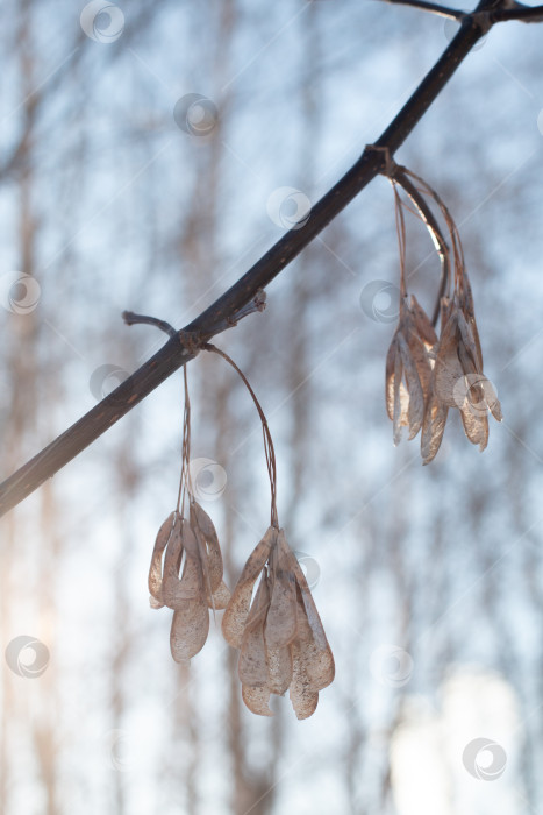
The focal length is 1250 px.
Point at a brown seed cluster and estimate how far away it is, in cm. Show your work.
Pixel: (429, 354)
Endpoints: (424, 182), (434, 456)
Span in the image = sqrt((434 - 424)**2 + (456 - 182)**2) = 274 px
Physical span ~ 7.0 cm
Distance = focal length * physical span / span in the image = 1250 * 7.0 / 274 = 31.9 cm
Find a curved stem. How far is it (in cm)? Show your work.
Pixel: (433, 233)
Endpoints: (404, 168), (435, 325)
Span in the image = sqrt((435 - 404)**2 + (325 - 168)**2) = 160 px
Physical span ~ 4.1 cm
Distance = focal length * physical span / span in the image = 1250 * 4.1 / 160 = 32.0 cm
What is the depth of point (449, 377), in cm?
31.4
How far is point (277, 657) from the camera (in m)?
0.298
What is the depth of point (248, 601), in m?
0.313
